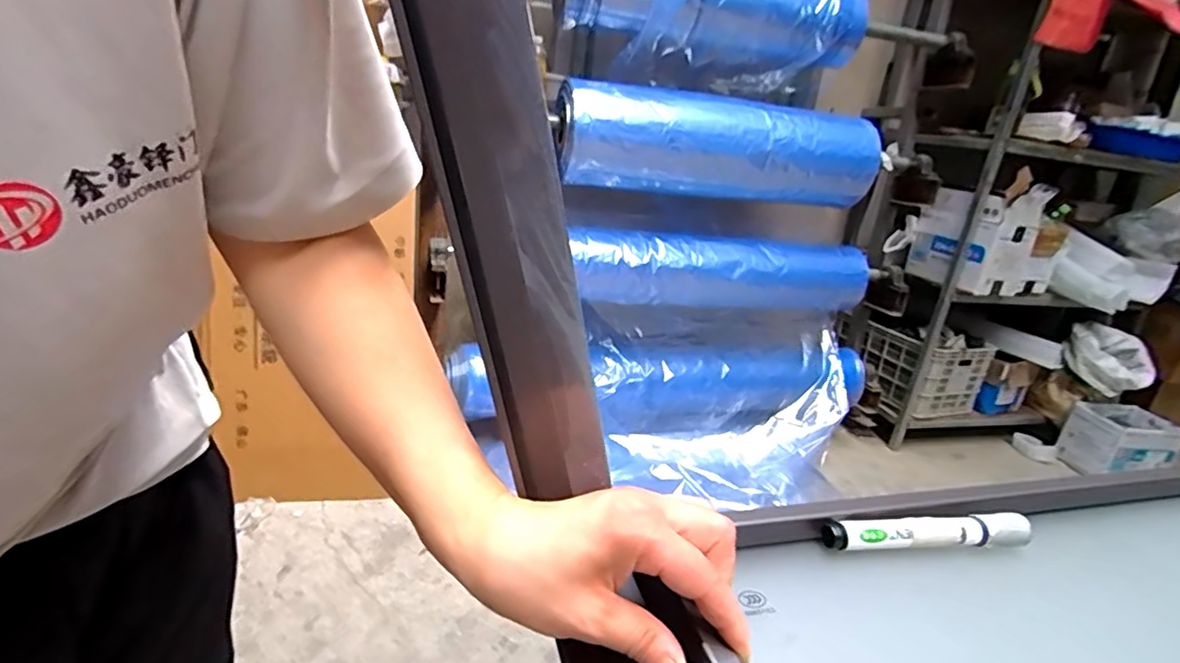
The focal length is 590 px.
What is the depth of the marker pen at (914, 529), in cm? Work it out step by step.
Edges: (822, 537), (1031, 528)
Physical span across the line of sight: about 12.5 cm
Apparent span = sqrt((1031 - 822)^2 + (537 - 528)^2) = 209 px
Depth = focal length * physical span / apparent span = 590 * 12.5 / 209 = 35.3 cm
